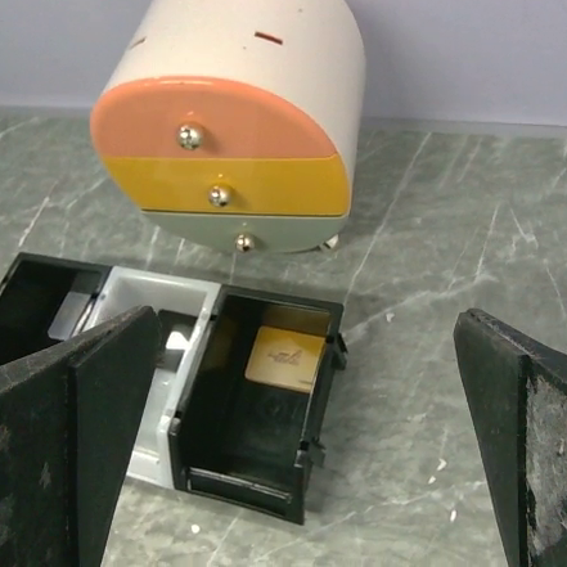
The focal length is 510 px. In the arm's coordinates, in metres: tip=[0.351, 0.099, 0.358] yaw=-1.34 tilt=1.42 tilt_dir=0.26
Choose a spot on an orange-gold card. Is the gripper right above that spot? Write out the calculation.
Orange-gold card: pixel (287, 356)
Where the gripper would land: (389, 472)
Offset right in the picture ~ -0.096 m
Offset up in the picture ~ 0.109 m
Picture right, in the arm's axes = (cos(yaw), sin(yaw)) = (cos(-1.34), sin(-1.34)) = (0.229, -0.973)
Picture up, in the arm's axes = (-sin(yaw), cos(yaw)) = (0.973, 0.229)
Move = offset right * picture right + offset up * picture up = -0.096 * (0.229, -0.973) + 0.109 * (0.973, 0.229) = (0.084, 0.118) m
Target = tip + move = (0.351, 0.099) + (0.084, 0.118) = (0.435, 0.217) m
Length of the move = sqrt(0.084**2 + 0.118**2) = 0.145 m
Lined up (within 0.02 m)? 0.145 >= 0.02, so no
